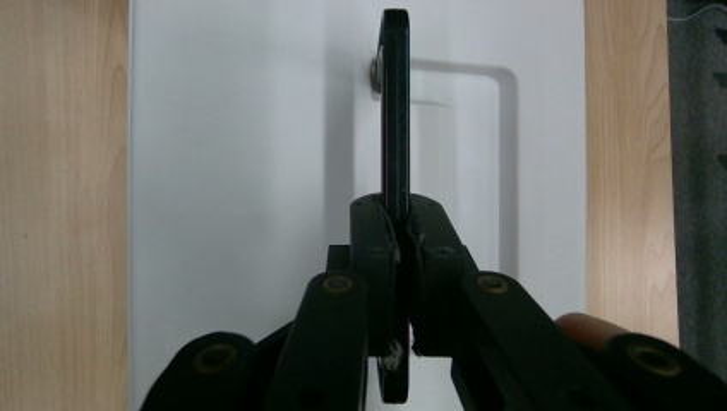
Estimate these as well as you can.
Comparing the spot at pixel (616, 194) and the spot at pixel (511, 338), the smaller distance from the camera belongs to the spot at pixel (511, 338).
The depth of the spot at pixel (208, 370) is 55 mm.
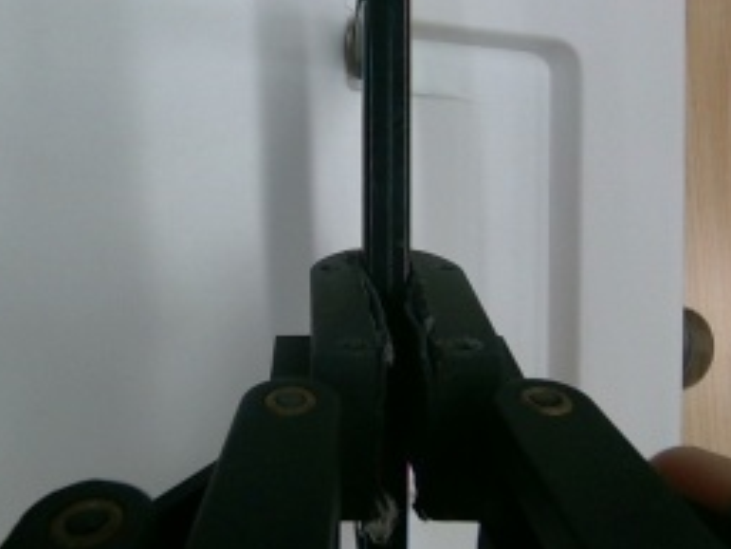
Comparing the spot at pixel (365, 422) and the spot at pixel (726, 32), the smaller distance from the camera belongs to the spot at pixel (365, 422).
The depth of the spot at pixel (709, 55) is 385 mm.
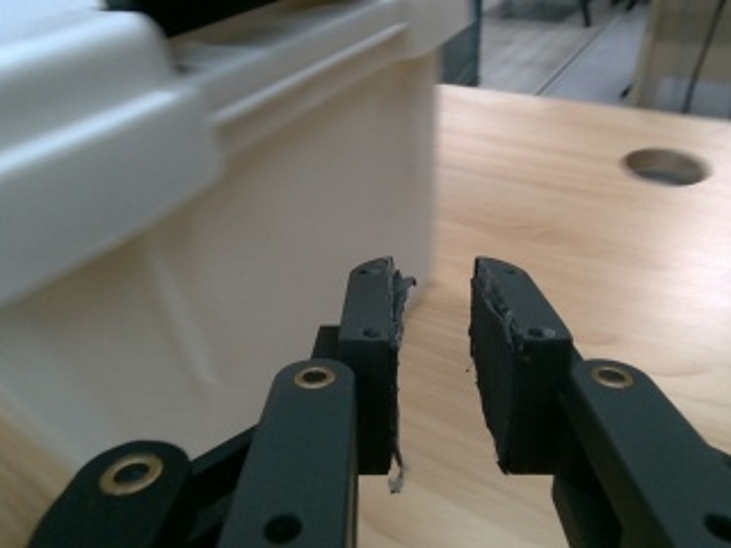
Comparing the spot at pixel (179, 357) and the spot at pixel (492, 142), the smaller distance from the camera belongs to the spot at pixel (179, 357).
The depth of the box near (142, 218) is 84 mm.
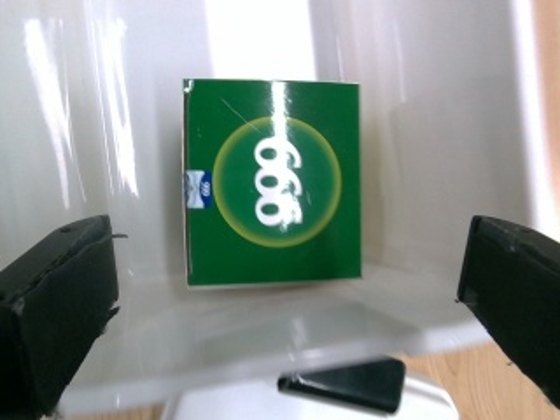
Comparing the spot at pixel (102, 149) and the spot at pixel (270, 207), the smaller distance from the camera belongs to the spot at pixel (270, 207).
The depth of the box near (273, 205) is 159 mm.
